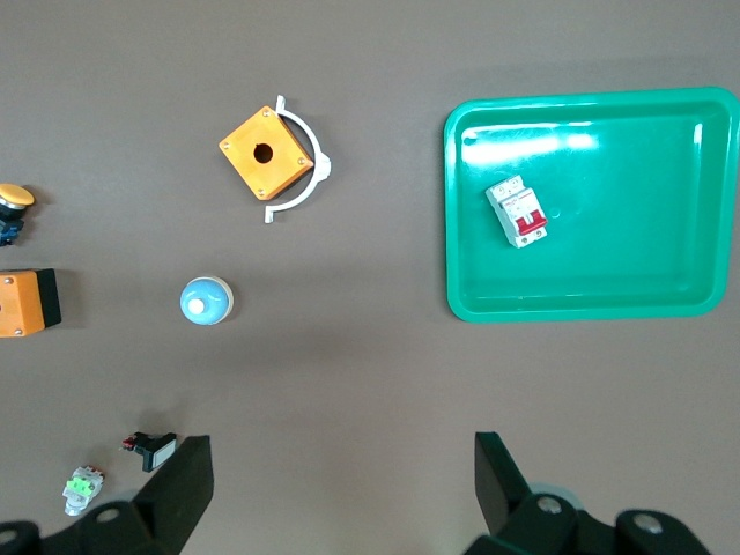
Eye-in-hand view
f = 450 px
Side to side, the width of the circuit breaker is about 0.048 m.
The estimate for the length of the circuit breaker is 0.076 m.
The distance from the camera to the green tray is 0.545 m.
